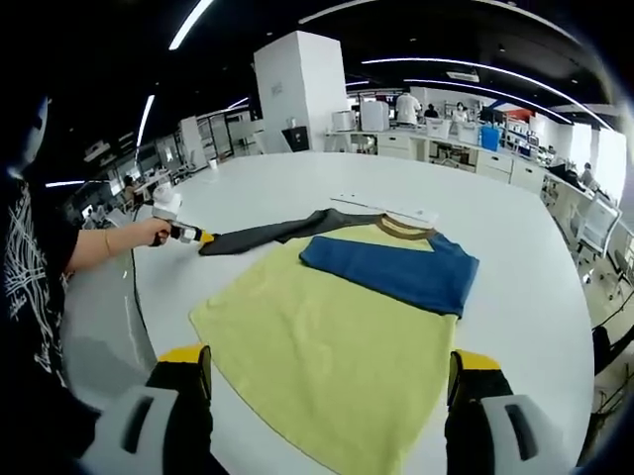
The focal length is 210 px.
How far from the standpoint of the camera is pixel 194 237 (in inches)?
16.25

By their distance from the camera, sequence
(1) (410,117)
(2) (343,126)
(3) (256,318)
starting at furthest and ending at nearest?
(1) (410,117), (2) (343,126), (3) (256,318)

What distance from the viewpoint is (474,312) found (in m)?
0.24

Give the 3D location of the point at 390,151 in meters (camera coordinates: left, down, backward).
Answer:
(-0.714, -1.134, -2.048)

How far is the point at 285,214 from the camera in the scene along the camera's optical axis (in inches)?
21.45

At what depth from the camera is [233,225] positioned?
0.54m

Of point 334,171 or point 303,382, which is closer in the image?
point 303,382

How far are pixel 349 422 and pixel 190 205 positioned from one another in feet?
3.17

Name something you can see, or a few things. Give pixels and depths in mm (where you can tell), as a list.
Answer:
- thin white strip (389, 208): 510 mm
- yellow-green shirt (326, 336): 249 mm
- white table (515, 247)
- white column (302, 89): 2023 mm
- brown collar (401, 227): 426 mm

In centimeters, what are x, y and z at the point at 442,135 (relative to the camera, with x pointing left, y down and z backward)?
(-119.7, -123.0, -166.1)

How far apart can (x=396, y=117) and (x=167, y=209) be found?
14.198 ft

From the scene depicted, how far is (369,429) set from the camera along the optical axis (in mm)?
150

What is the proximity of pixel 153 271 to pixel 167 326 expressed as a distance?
0.24 meters

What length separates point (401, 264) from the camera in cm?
33.1

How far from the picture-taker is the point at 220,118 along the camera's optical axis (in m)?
4.49

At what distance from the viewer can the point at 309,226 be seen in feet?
1.51

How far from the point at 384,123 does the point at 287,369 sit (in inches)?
98.46

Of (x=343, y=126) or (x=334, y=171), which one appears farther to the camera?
(x=343, y=126)
